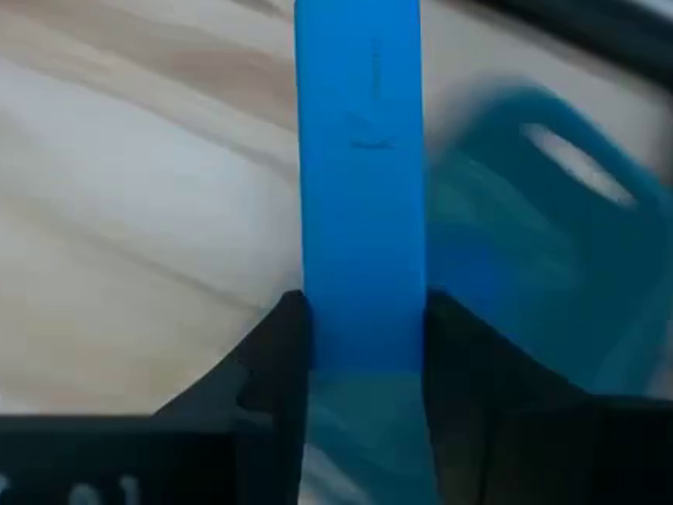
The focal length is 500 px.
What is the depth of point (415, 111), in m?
0.093
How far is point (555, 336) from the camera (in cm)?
19.1
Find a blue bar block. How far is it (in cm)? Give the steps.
Location: (361, 99)
Endpoints: (300, 183), (422, 179)
Span in pixels = √((422 - 300)² + (183 - 179)²) = 122 px
Actual span ≈ 2.3 cm
Distance from the camera = focal length × actual span / span in pixels = 500 × 2.3 / 122 = 9.4 cm
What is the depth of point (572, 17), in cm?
23.0
